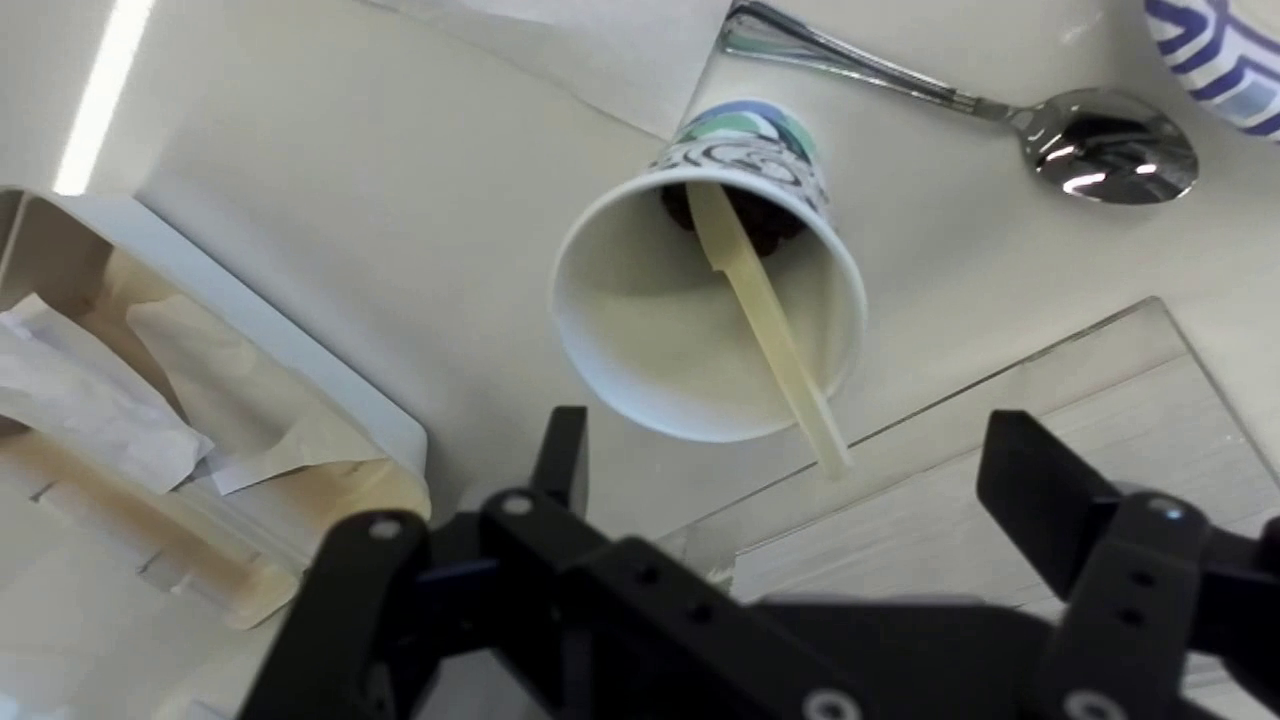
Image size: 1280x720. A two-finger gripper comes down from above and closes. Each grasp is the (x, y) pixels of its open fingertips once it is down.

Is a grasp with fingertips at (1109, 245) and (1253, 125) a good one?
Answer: No

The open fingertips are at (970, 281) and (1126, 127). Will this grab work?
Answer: No

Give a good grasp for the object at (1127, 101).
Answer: [[1049, 211], [1161, 64]]

